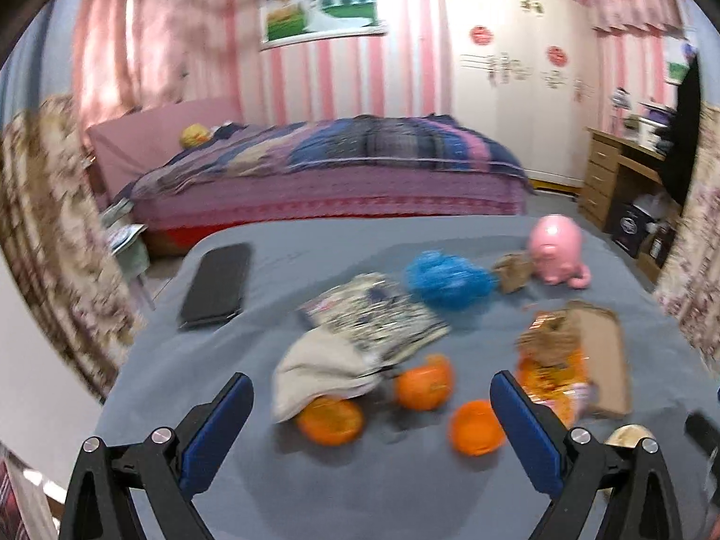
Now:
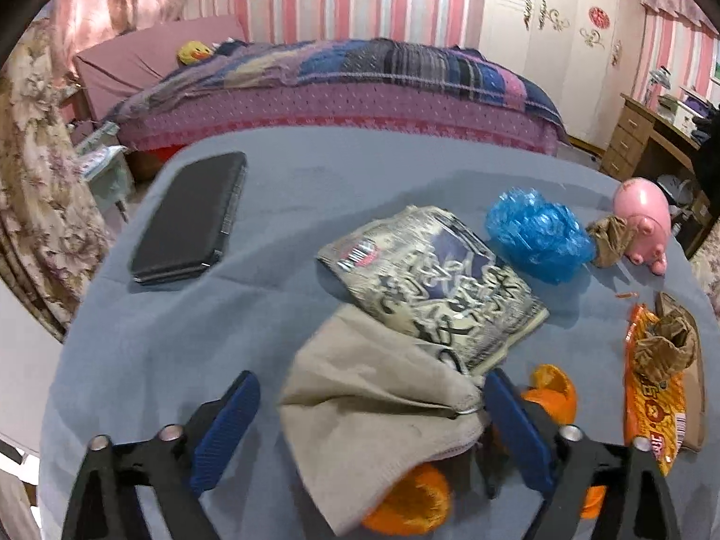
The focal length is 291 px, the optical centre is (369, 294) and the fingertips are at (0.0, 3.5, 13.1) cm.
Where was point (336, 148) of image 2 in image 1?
[315, 239]
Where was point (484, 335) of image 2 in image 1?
[394, 340]
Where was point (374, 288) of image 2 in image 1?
[329, 321]
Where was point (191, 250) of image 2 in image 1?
[219, 307]
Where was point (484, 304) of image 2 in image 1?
[398, 324]
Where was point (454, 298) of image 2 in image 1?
[378, 322]
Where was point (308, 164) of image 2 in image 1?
[297, 250]
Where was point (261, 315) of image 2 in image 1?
[264, 342]
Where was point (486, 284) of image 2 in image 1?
[401, 314]
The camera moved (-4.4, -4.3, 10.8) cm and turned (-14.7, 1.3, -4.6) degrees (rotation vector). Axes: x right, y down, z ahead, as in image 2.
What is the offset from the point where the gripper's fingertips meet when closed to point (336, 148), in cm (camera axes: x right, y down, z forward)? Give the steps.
In image 1: (315, 239)
Lens distortion: too large to triangulate
Depth by eye ≈ 27.1 cm
Right of the camera ≈ -3.4 cm
Down from the camera ≈ -14.9 cm
Offset = (right, down, depth) − fingertips = (-3.4, -14.9, 27.1) − (0.0, 3.5, 13.1) = (-3.4, -18.4, 14.0) cm
Between the fingers? no
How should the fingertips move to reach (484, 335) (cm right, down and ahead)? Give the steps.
In image 1: (394, 340)
Lens distortion: small
With the camera's turn undone = (394, 340) rotated by (14.7, -1.3, 4.6) degrees = (386, 267)
Parallax in x = 386 − 484 = -98 px
Pixels from centre = 386 − 369 = 17 px
Depth = (focal length × move right − pixels from centre × move ahead) / parallax = (291 × (-4.4) − 17 × 10.8) / (-98) = (-1280.4 − 183.6) / (-98) = -1464 / (-98) = 14.9 cm
Right of the camera ≈ 6.3 cm
Down from the camera ≈ 2.2 cm
Offset = (right, down, depth) − fingertips = (6.3, 2.2, 14.9) − (0.0, 3.5, 13.1) = (6.3, -1.3, 1.8) cm
Between the fingers? no
